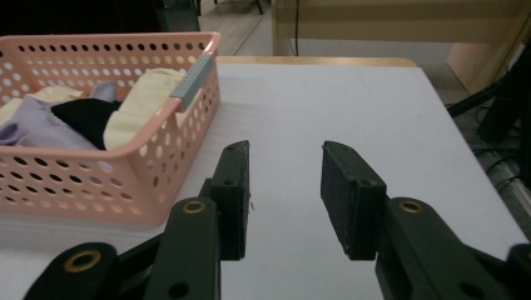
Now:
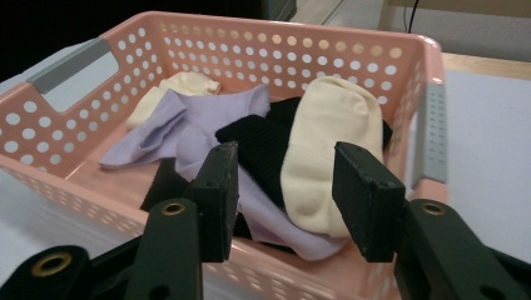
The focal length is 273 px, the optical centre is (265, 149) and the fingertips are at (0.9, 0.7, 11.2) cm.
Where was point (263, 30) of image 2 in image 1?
[106, 41]
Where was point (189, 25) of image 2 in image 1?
[45, 45]
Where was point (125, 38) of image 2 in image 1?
out of view
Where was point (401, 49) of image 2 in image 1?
[203, 42]
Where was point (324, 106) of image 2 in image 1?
[153, 88]
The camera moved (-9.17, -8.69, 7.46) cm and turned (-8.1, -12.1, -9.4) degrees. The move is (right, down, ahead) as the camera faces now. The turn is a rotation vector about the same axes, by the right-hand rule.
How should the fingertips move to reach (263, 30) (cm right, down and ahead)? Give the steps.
In image 1: (106, 41)
Lens distortion: small
Corrected for the turn = (106, 41) rotated by (8.1, 12.1, 9.4) degrees = (189, -14)
Disparity in x = 189 - 263 = -74 px
Pixels from centre = 189 - 265 = -76 px
Depth = (focal length × move right - pixels from centre × move ahead) / disparity = (273 × (-9.17) - (-76) × 7.46) / (-74) = (-2503.41 - (-566.96)) / (-74) = -1936.45 / (-74) = 26.2 cm
Right of the camera ≈ -0.1 cm
Down from the camera ≈ -11.5 cm
From the fingertips = (right, down, depth) - fingertips = (-0.1, -11.5, 26.2) - (0.9, 0.7, 11.2) = (-1.0, -12.2, 15.0) cm
Is that point where the fingertips would close? no
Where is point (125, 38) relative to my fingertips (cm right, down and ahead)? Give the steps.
In image 1: out of view, so can't triangulate
Depth by eye ≈ 27.9 cm
Right of the camera ≈ -14.4 cm
Down from the camera ≈ -11.5 cm
From the fingertips = (right, down, depth) - fingertips = (-14.4, -11.5, 27.9) - (0.9, 0.7, 11.2) = (-15.3, -12.2, 16.7) cm
Is that point where the fingertips would close? no
